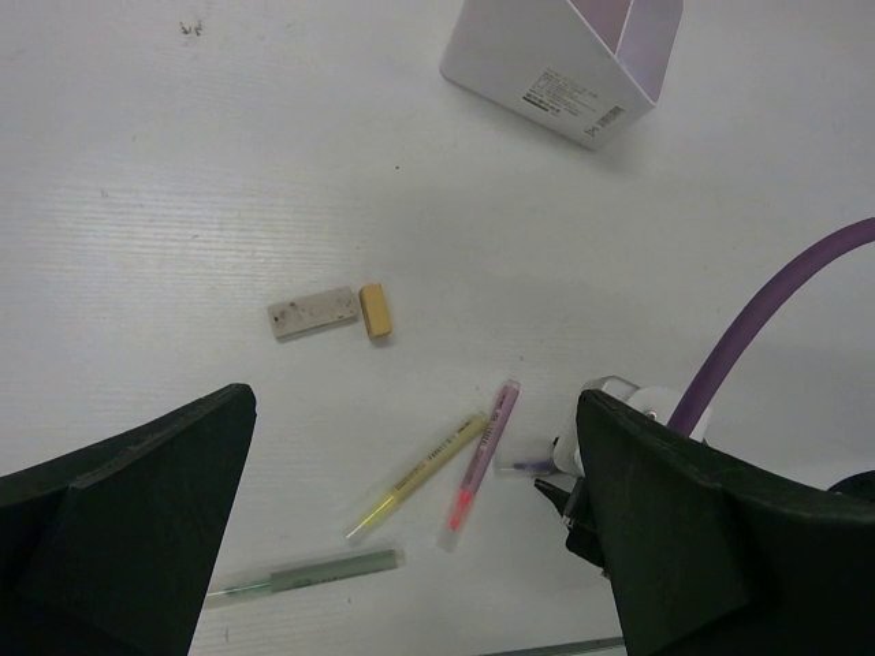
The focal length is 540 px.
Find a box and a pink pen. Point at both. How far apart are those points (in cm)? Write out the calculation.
Box: pixel (579, 67), depth ≈ 34.0 cm
Pink pen: pixel (509, 392), depth ≈ 36.6 cm
Gap across the image ≈ 21.5 cm
Depth gap = 36.6 − 34.0 = 2.6 cm
Total distance = √(gap across the image² + depth gap²) = √(21.5² + 2.6²) = 21.7 cm
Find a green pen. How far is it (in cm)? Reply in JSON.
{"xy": [315, 573], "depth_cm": 31.9}
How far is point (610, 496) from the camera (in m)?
0.121
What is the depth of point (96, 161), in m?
0.326
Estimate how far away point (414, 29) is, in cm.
39.5
